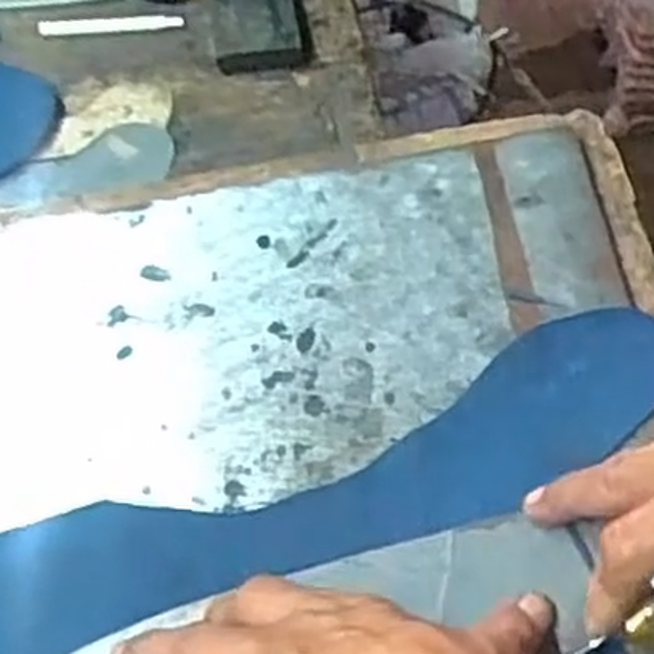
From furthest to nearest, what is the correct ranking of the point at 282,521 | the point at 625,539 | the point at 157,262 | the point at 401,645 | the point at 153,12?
the point at 153,12
the point at 157,262
the point at 282,521
the point at 625,539
the point at 401,645

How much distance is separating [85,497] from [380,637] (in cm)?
19.0

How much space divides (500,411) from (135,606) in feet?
0.530

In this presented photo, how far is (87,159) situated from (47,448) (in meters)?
0.194

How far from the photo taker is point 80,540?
455 millimetres

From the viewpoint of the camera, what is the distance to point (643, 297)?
49.1 cm

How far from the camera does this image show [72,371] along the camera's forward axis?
1.672 ft

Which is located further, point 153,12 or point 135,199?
point 153,12

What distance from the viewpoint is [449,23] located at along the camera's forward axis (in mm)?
1029

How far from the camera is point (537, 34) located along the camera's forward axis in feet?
6.590

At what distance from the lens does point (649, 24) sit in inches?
64.64

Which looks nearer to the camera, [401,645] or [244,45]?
[401,645]

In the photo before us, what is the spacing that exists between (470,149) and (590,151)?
2.43 inches

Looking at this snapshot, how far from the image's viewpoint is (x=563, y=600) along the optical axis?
16.50 inches

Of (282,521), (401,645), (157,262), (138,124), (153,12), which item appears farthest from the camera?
(153,12)

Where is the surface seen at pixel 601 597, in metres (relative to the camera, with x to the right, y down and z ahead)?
(0.093, 0.091, 0.372)

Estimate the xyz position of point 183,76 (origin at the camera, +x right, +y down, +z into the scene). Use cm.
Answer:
(-8.6, -15.2, 65.8)

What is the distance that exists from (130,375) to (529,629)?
213 mm

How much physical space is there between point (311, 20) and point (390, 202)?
0.656ft

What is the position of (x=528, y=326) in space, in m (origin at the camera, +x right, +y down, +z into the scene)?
(0.090, 0.000, 0.481)

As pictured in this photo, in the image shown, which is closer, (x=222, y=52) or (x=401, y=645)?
(x=401, y=645)

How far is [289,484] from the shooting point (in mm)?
461

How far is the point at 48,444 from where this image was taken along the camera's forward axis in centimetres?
48.9
